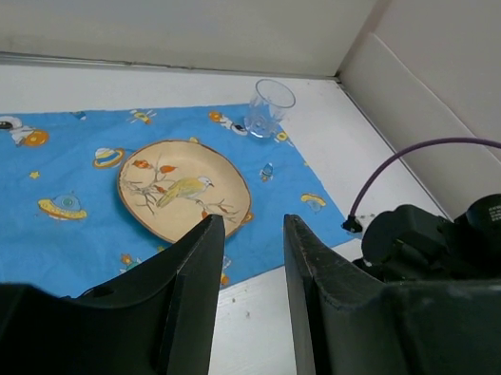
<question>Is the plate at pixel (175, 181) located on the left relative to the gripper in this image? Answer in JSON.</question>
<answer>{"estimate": true}</answer>
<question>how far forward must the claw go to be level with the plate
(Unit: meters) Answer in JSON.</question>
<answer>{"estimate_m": 0.280}</answer>
